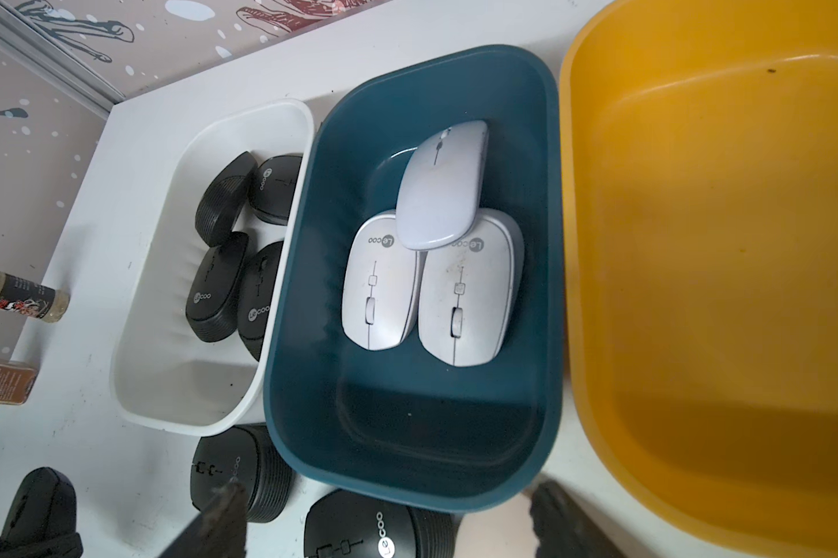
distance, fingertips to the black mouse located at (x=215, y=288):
11.2 in.
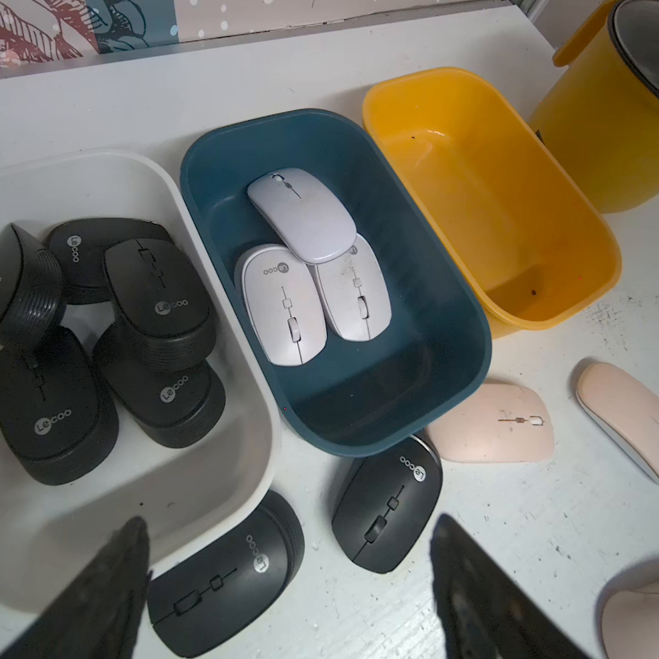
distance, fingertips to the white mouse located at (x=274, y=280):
8.0 in.
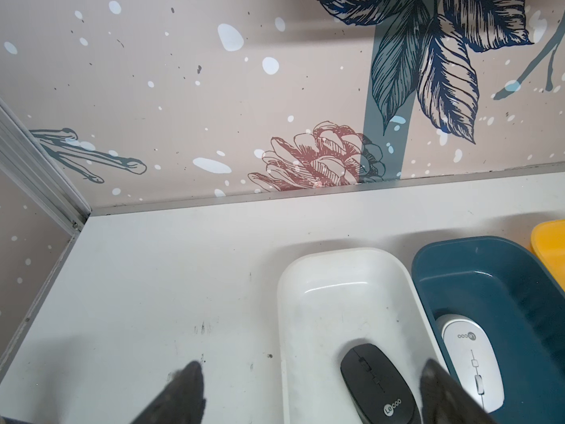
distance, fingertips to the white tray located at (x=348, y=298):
11.5 in.
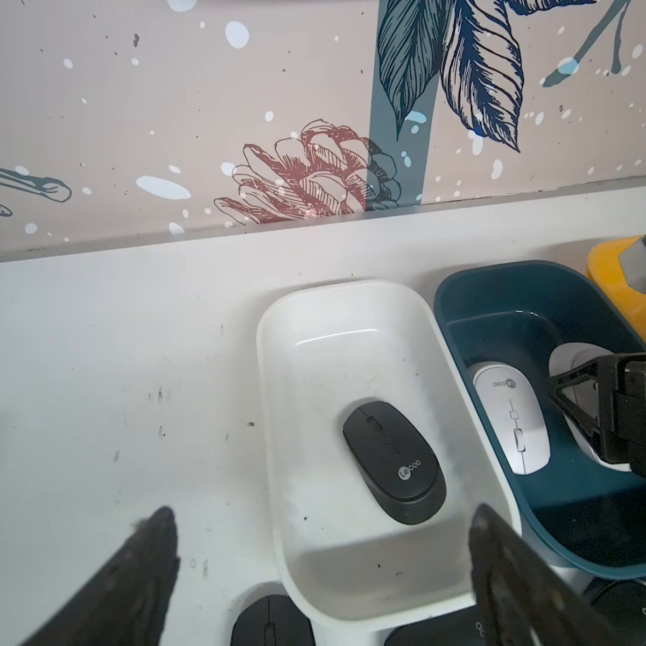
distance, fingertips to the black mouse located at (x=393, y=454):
8.5 in.
